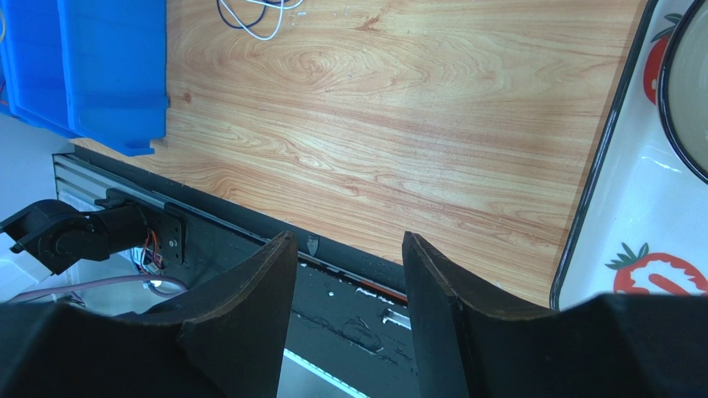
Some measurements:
Operator: State the lateral offset of the strawberry tray @ (635, 252) with respect to the gripper tips. In centimeters, please.
Robot: right by 18.7 cm
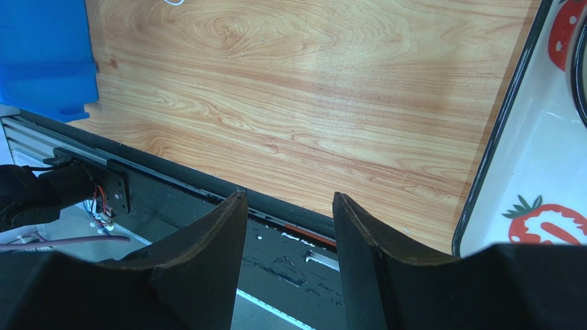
Operator: State the lateral offset of the strawberry tray @ (524, 204) with respect to the gripper tips. In centimeters, please.
Robot: right by 17.0 cm
